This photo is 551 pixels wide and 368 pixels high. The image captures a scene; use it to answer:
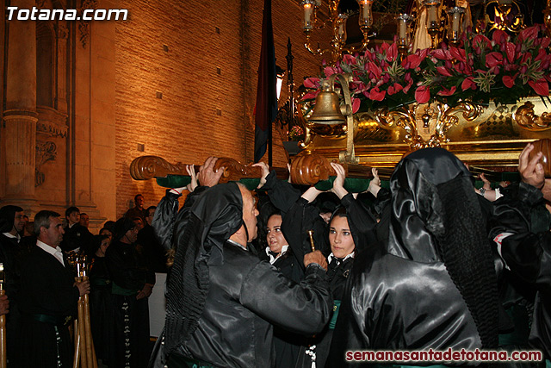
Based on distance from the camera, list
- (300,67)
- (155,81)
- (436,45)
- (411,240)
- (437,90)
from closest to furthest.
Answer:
(411,240), (437,90), (436,45), (155,81), (300,67)

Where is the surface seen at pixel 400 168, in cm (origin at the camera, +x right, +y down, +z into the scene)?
(52, -6, 233)

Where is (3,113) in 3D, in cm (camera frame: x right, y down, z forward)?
(-449, -117, 922)

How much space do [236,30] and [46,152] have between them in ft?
25.6

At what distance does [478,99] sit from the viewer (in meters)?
4.13

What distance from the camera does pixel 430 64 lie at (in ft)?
13.4

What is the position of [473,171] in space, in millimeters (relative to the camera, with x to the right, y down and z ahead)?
(1295, -85, 3654)

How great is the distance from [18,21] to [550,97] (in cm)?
833

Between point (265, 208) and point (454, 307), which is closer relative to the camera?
point (454, 307)

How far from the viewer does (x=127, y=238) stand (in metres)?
7.33

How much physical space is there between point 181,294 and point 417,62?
2.57m

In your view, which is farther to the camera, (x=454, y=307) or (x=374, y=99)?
(x=374, y=99)

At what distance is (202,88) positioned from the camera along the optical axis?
1437cm

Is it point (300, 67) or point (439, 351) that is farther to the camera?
point (300, 67)

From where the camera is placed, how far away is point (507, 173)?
3.64 metres

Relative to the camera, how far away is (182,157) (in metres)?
13.4

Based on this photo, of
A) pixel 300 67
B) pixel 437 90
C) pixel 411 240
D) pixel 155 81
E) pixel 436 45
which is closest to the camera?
pixel 411 240

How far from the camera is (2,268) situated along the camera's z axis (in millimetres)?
4715

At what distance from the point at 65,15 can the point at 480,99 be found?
8512 mm

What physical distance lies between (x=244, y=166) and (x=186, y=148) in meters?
10.5

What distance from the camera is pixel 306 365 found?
12.1ft

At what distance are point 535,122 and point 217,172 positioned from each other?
97.1 inches

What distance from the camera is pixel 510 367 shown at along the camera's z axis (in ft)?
8.83
